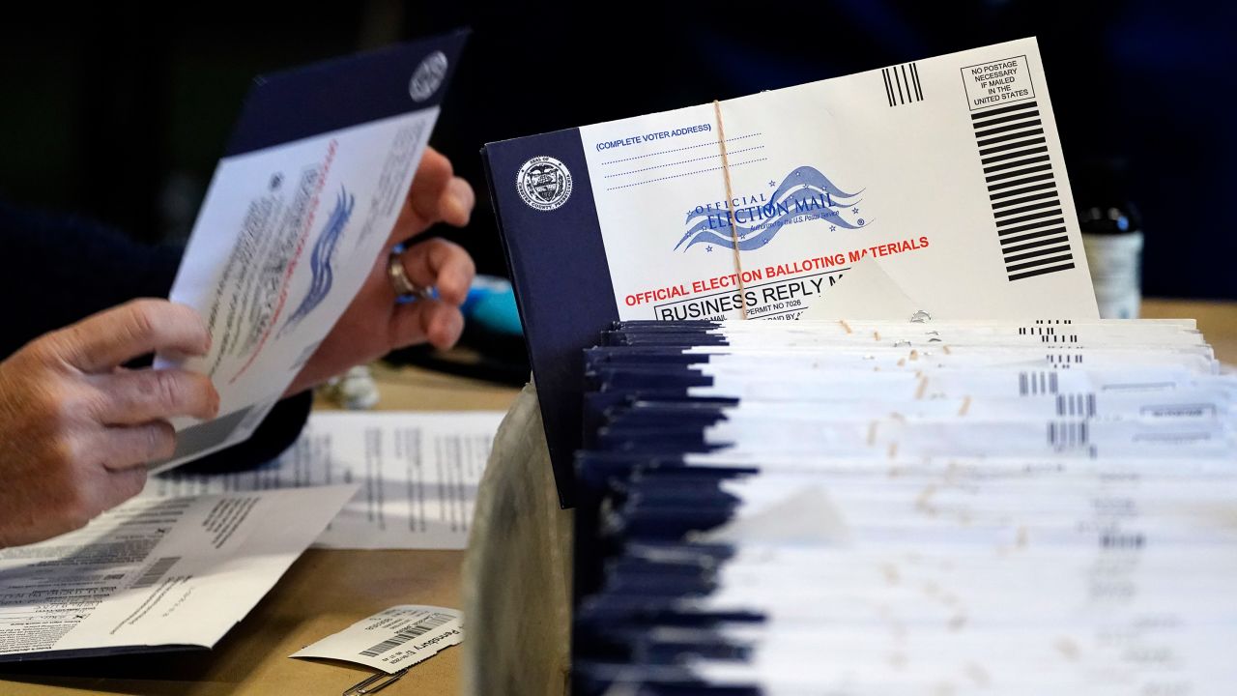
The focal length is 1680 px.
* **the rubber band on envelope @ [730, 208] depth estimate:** 66.6 cm.
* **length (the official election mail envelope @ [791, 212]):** 22.4 cm.
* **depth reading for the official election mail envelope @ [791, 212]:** 66.9 cm.
